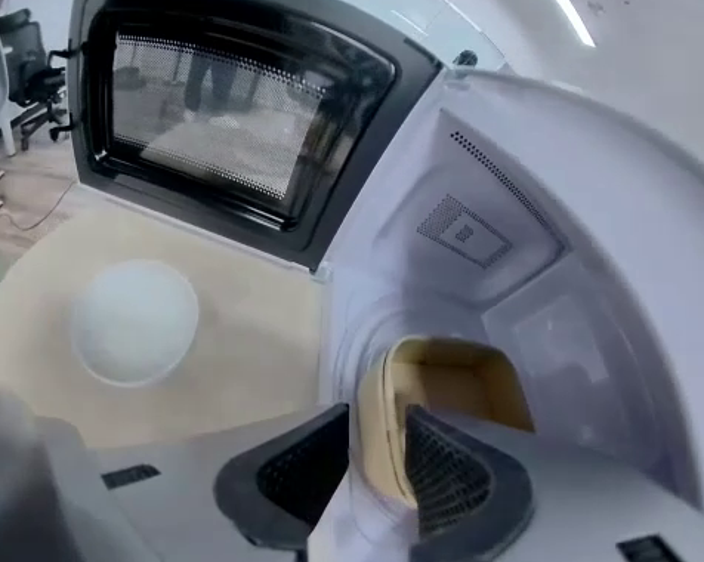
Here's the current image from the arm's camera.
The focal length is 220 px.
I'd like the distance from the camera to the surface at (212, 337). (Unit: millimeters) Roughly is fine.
234
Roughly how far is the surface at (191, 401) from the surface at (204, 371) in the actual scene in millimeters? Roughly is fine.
34
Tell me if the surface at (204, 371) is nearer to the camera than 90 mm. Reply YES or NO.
NO
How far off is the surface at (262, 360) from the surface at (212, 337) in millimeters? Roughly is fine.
63
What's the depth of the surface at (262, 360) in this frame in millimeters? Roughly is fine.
241
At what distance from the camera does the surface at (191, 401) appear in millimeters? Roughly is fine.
189
